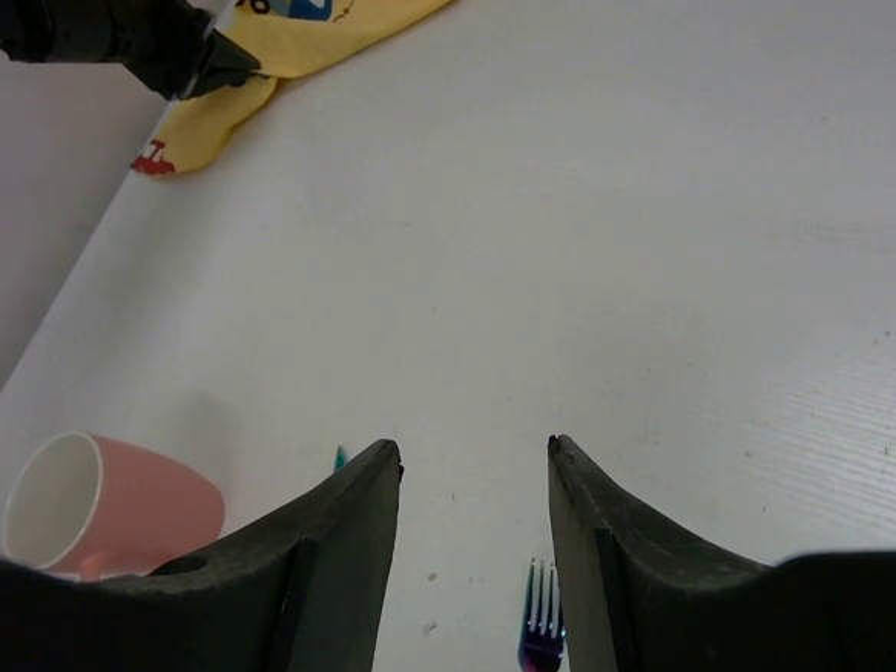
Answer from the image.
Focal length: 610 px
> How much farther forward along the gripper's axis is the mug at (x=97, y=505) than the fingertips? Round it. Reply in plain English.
The axial distance from the jaws to the mug at (x=97, y=505) is 0.08 meters.
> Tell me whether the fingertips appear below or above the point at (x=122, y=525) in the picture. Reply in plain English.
In the picture, the fingertips are above the point at (x=122, y=525).
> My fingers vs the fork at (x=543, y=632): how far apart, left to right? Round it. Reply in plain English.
The sideways correction needed to align the end effector with the fork at (x=543, y=632) is 0.03 meters right.
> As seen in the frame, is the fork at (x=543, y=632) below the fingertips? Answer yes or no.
Yes.
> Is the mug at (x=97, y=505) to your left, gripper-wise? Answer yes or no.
Yes
